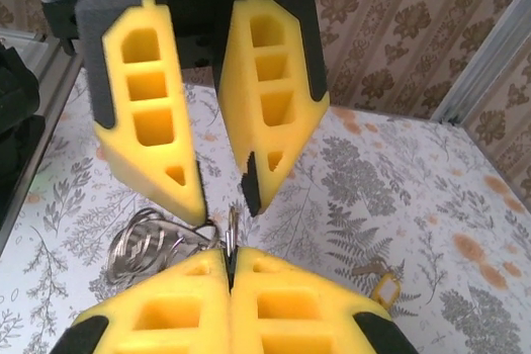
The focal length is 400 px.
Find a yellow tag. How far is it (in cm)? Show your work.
Position in the image: (386, 291)
Edges: (377, 283), (397, 297)
Span in the image = sqrt((397 - 377)**2 + (297 - 283)**2) = 24 px
Real span ~ 2.5 cm
Distance from the camera = focal length * real span / span in the image = 400 * 2.5 / 24 = 41.7 cm
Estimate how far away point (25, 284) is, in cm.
35.3
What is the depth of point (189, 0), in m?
0.144
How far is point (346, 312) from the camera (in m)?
0.062
